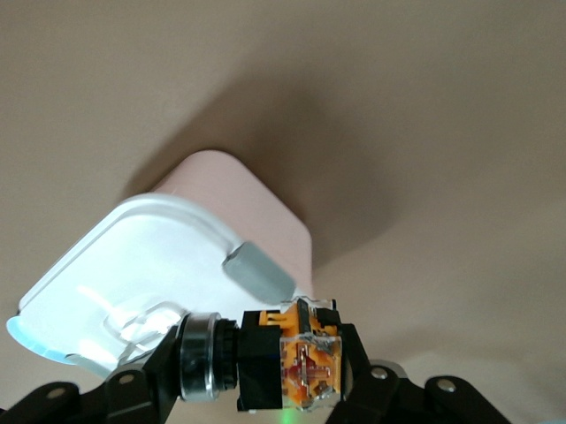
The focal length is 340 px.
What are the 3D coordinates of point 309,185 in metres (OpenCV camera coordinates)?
(0.028, -0.034, 0.406)

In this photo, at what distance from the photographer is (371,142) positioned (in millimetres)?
362

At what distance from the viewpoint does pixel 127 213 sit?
0.266 m

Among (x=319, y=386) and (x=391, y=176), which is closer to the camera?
(x=319, y=386)

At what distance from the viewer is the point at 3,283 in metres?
0.631

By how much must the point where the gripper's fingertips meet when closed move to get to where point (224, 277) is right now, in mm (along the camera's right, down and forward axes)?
(-41, -5, 125)

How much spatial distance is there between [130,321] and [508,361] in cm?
58.4

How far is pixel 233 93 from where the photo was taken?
1.150 ft

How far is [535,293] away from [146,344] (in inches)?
19.85

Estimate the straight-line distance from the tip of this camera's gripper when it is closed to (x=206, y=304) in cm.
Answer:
16.8

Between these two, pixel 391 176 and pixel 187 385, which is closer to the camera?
pixel 187 385

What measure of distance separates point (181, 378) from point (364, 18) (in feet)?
0.995

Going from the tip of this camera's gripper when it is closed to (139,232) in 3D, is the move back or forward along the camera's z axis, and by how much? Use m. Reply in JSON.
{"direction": "forward", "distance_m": 0.105}

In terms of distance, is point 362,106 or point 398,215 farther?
point 398,215

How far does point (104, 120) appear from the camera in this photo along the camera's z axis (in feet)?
1.285

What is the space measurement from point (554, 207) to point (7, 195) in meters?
0.706

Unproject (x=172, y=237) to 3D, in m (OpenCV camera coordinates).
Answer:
(-0.088, 0.019, 0.267)

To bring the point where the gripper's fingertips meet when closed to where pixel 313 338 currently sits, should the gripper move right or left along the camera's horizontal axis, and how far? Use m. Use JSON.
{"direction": "right", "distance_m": 0.022}

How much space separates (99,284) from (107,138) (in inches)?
7.14

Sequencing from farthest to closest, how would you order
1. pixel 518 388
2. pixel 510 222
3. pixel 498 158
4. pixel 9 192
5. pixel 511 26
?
pixel 518 388 → pixel 9 192 → pixel 510 222 → pixel 498 158 → pixel 511 26

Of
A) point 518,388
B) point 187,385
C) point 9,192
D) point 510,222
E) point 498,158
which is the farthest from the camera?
point 518,388

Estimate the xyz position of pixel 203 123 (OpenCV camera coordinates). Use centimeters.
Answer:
(-8.9, -9.9, 37.6)

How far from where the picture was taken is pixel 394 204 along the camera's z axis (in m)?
0.406

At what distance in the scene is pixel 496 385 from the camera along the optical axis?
60.6cm

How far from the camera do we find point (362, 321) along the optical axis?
0.552m

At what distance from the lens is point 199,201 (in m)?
0.271

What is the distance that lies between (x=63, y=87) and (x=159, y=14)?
148 mm
